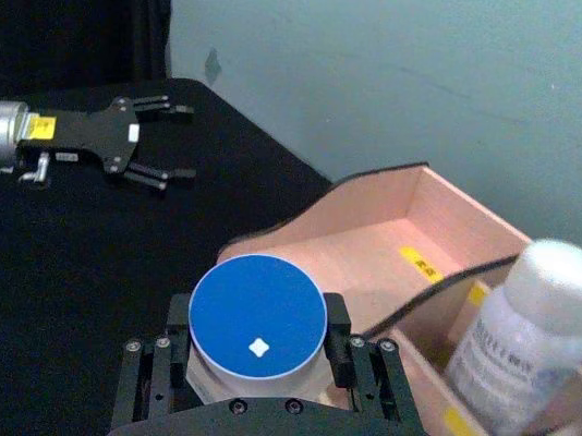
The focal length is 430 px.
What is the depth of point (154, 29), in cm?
95.6
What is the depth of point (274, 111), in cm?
68.5
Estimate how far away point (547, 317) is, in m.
0.18
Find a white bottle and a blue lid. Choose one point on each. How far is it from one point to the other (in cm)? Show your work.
White bottle: at (524, 343), depth ≈ 18.9 cm
Blue lid: at (257, 311), depth ≈ 14.4 cm
Difference in the image plane ≈ 12.5 cm
Depth difference = 18.9 − 14.4 = 4.5 cm
Total distance = √(difference in the image plane² + depth difference²) = √(12.5² + 4.5²) = 13.3 cm
